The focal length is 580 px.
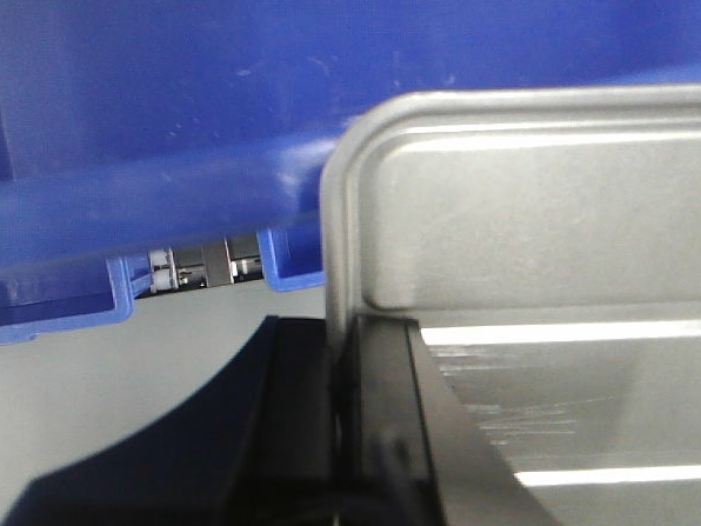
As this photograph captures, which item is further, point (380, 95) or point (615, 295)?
point (380, 95)

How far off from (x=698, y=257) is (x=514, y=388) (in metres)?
0.049

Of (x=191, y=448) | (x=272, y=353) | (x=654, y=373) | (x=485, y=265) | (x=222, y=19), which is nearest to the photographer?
(x=191, y=448)

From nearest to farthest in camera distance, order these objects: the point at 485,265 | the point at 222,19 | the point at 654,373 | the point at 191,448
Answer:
1. the point at 191,448
2. the point at 485,265
3. the point at 654,373
4. the point at 222,19

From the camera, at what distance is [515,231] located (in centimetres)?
12.0

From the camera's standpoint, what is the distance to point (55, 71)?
0.246 meters

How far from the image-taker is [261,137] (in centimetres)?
24.0

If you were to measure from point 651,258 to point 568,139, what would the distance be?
0.112ft

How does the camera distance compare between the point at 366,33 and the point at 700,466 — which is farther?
the point at 366,33

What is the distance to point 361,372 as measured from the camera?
3.57 inches

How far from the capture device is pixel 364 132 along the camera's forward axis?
0.107m

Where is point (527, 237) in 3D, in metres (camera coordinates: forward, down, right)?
(0.121, -0.005, 0.036)

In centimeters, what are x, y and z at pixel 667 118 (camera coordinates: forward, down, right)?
(11.5, -2.8, 6.1)

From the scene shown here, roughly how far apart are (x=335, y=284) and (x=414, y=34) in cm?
17.5

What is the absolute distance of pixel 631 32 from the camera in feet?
0.828

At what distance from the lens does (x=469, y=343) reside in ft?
0.430

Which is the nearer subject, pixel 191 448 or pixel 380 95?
pixel 191 448

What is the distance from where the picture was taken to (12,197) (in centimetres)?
11.1

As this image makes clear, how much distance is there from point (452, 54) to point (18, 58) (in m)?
0.188

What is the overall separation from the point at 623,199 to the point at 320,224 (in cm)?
6.2

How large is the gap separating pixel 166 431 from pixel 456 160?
0.237 ft

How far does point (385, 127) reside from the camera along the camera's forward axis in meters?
0.108

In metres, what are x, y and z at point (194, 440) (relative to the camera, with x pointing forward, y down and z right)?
(0.068, 0.021, -0.018)
